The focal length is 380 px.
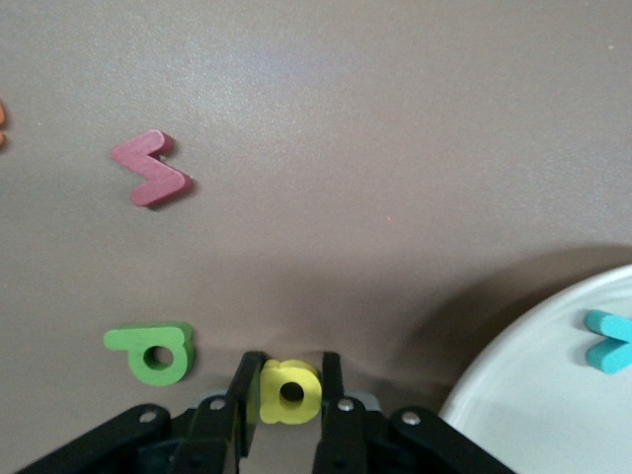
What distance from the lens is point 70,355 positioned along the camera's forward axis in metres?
0.158

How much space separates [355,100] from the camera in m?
0.147

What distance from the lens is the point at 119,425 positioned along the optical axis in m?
0.107

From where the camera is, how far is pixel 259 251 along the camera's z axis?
0.153m

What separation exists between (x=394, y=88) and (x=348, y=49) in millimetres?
23

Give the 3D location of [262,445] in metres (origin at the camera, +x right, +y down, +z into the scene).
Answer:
(-0.024, 0.088, 0.162)

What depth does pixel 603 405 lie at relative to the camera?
0.504 feet

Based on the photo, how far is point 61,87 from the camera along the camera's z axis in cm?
14.7

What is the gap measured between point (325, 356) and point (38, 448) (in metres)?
0.131

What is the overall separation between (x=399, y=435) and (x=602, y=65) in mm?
153

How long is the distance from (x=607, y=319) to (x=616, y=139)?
2.73 inches

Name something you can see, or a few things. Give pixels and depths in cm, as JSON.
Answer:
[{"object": "beige plate", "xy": [533, 396], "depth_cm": 15.3}]

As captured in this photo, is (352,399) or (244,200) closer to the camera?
(352,399)

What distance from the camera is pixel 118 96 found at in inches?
5.79

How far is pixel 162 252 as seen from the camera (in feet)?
0.503

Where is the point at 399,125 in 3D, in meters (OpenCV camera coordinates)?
(0.031, -0.044, 0.148)
